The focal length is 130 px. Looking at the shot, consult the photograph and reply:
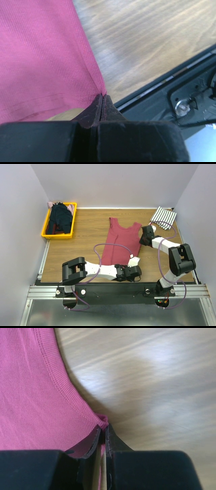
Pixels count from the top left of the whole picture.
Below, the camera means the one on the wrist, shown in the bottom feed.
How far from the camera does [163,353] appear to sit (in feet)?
0.407

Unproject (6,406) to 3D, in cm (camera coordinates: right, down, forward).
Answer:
(-14.0, -0.5, 18.0)

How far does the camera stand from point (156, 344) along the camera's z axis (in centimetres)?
12.3

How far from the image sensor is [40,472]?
0.101 ft

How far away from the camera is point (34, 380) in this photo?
161mm

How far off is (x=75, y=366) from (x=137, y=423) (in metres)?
0.091

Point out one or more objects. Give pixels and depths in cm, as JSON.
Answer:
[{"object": "armhole", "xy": [102, 418], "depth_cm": 14.9}]

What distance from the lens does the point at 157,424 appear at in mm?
142

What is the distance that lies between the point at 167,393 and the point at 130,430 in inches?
2.19

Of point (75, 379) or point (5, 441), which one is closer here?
point (75, 379)

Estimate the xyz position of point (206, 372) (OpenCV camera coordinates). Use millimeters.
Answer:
(90, -35, 121)

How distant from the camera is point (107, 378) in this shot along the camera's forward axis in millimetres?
139

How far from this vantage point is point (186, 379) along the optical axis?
12.6 cm

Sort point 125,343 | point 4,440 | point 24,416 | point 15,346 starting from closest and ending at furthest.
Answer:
point 125,343 → point 15,346 → point 24,416 → point 4,440

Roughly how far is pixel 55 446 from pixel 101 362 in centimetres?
12.9

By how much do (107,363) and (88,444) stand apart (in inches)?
3.38

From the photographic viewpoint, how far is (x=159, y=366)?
0.418ft

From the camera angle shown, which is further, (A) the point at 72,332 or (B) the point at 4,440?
(B) the point at 4,440
